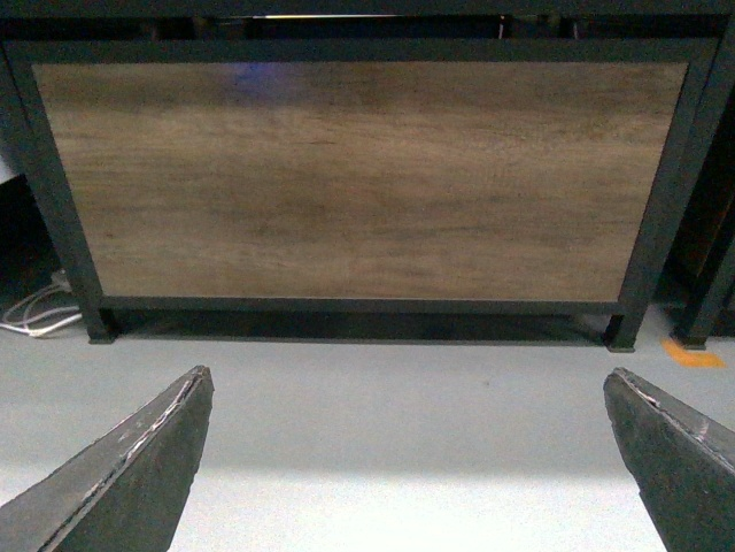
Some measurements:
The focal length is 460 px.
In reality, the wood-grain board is 0.40 m wide.
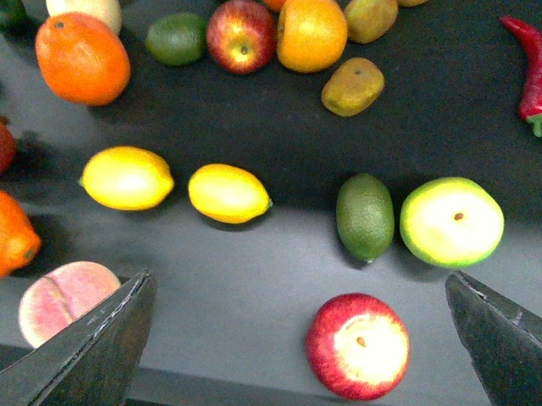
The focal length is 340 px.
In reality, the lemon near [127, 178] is 0.08 m wide.
